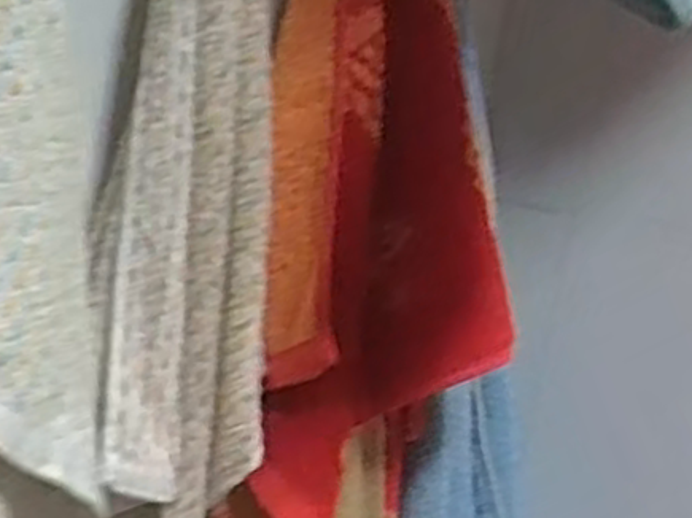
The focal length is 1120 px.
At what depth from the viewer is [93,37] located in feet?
1.83

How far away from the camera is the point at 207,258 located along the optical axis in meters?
0.54

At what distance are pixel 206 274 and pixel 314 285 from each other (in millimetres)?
82

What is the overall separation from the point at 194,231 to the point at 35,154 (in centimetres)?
11.2

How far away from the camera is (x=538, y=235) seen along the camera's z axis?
811 mm

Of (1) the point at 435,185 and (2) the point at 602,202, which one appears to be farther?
(2) the point at 602,202

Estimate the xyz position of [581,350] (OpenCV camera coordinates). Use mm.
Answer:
(168, 67, 814)

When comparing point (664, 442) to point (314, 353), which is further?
point (664, 442)

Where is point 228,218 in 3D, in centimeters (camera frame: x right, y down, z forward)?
(-5.7, -1.9, 54.2)

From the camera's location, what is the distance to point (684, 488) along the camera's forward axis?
0.79 m

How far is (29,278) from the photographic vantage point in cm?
44.1

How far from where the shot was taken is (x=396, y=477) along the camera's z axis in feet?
2.23

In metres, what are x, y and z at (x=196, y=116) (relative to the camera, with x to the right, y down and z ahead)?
(-0.070, -0.065, 0.529)

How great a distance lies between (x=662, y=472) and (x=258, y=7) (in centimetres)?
45.8

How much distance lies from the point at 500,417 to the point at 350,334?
0.500 feet

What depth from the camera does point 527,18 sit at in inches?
30.49

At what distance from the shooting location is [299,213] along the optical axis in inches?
24.55

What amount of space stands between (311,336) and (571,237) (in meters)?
0.26

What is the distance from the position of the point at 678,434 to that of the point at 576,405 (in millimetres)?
77

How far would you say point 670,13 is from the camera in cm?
43.3
